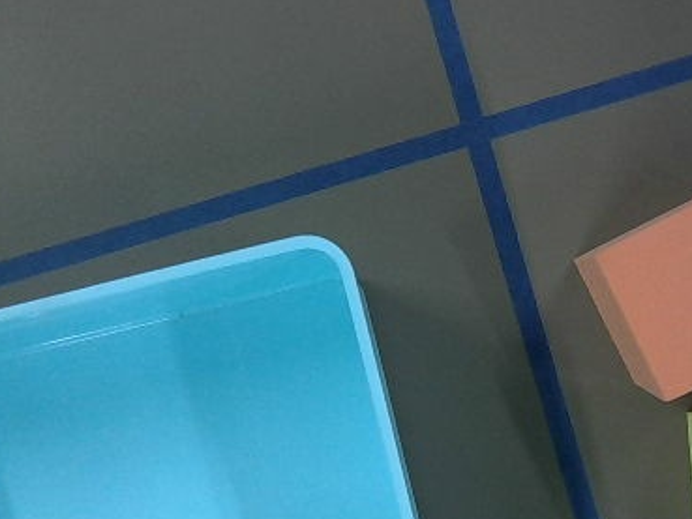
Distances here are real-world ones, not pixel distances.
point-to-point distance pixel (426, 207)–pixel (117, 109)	0.140 m
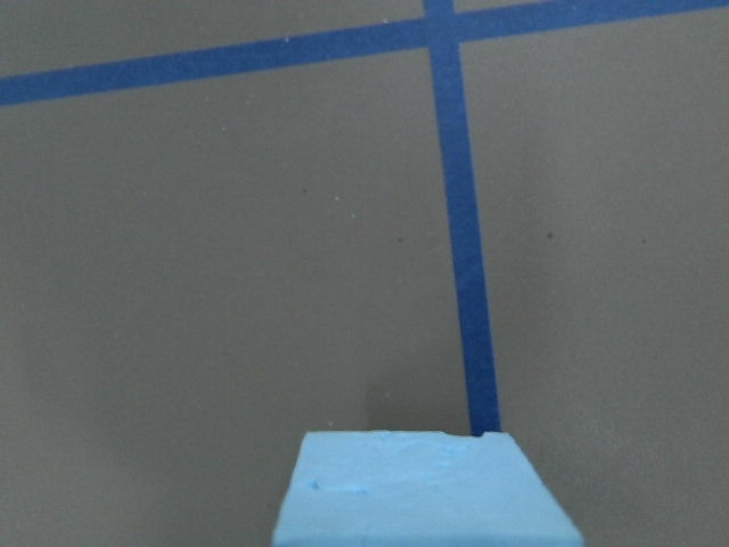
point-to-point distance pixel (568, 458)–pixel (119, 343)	0.154 m
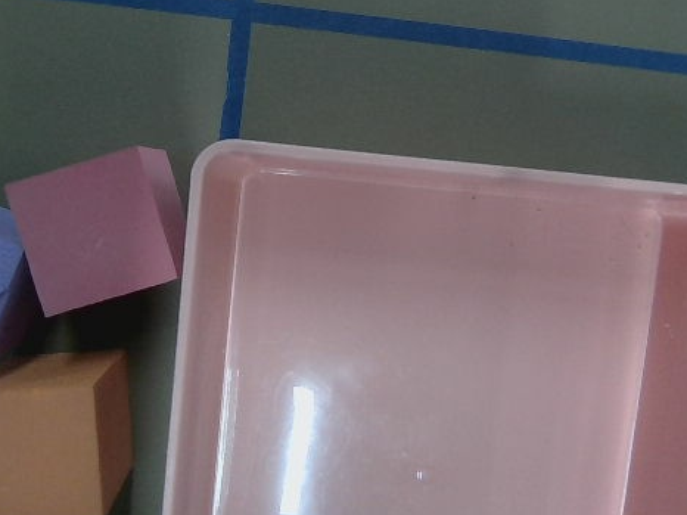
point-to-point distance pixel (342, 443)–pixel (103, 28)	0.249 m
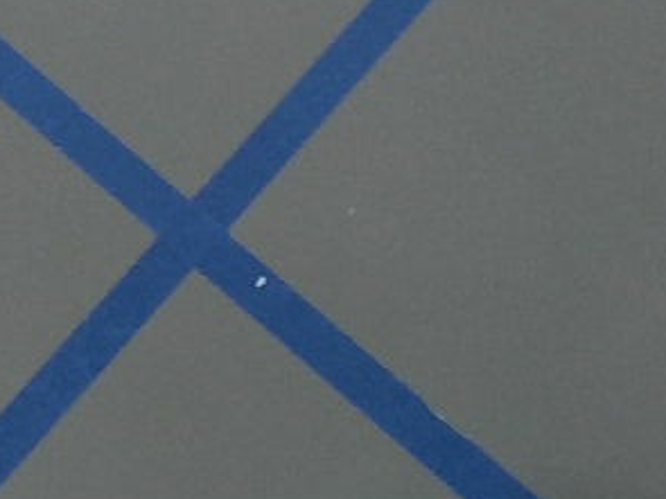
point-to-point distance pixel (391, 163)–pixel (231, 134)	0.034 m
